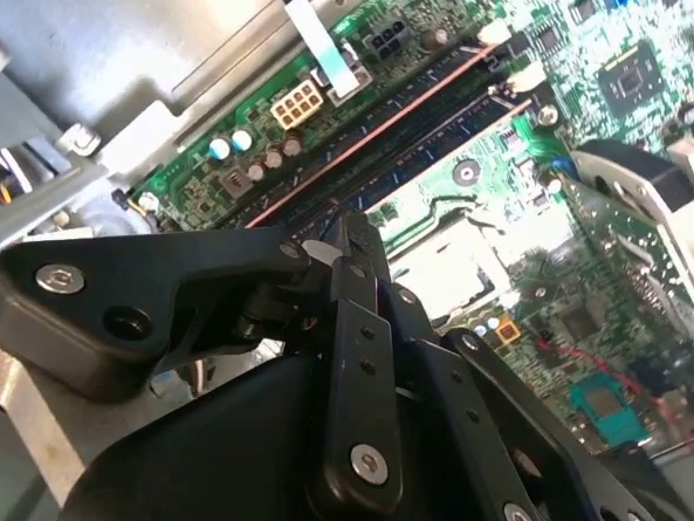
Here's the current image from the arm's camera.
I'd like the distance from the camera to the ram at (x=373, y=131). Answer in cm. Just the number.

16.1

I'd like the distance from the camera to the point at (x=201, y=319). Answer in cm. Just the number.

9.8

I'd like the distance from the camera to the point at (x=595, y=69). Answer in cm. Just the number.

18.4

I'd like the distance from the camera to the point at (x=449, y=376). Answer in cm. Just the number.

9.1

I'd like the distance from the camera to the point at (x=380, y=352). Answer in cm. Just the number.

8.8

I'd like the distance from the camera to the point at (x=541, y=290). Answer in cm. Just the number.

23.0

